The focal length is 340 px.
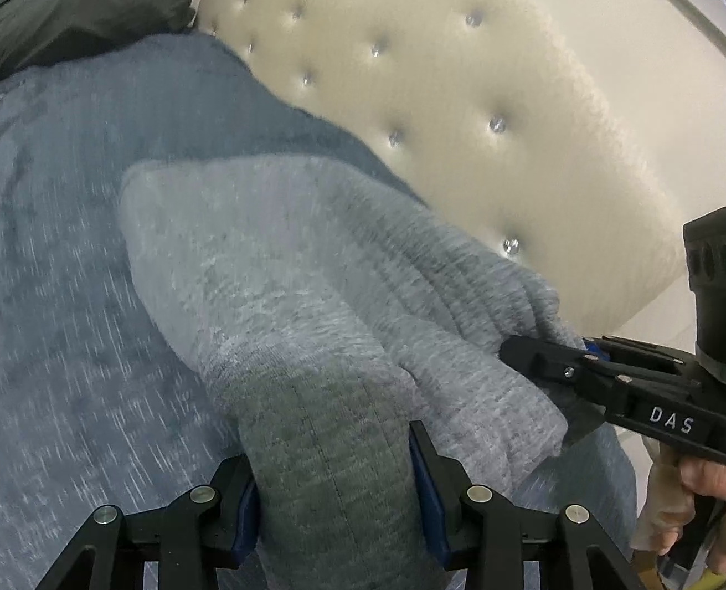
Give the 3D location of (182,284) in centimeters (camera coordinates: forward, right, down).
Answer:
(12.2, -7.1, -0.6)

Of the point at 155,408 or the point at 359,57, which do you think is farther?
the point at 359,57

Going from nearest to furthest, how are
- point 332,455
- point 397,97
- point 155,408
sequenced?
point 332,455 → point 155,408 → point 397,97

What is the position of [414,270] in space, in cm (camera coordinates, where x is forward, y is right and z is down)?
(18.9, 2.9, -1.4)

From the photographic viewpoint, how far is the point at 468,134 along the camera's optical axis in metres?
0.337

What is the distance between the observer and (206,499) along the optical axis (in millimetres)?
62

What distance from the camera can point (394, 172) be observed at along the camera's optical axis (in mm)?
409

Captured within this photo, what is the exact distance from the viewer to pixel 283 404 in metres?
0.087

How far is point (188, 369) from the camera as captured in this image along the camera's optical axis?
6.57 inches

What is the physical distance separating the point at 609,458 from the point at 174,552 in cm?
38.7

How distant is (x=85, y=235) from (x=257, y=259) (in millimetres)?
177

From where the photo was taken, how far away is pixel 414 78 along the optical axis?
34.9 centimetres

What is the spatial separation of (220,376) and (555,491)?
253 mm

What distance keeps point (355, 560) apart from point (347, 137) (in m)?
0.447

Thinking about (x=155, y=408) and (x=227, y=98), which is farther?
(x=227, y=98)

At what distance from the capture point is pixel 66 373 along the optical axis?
0.133 meters

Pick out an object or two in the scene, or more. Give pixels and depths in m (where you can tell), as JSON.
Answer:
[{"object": "grey sweater", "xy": [315, 314]}, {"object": "cream tufted headboard", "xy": [475, 114], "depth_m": 0.324}, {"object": "blue bedspread", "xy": [16, 314]}]

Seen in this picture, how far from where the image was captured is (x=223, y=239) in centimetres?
14.1
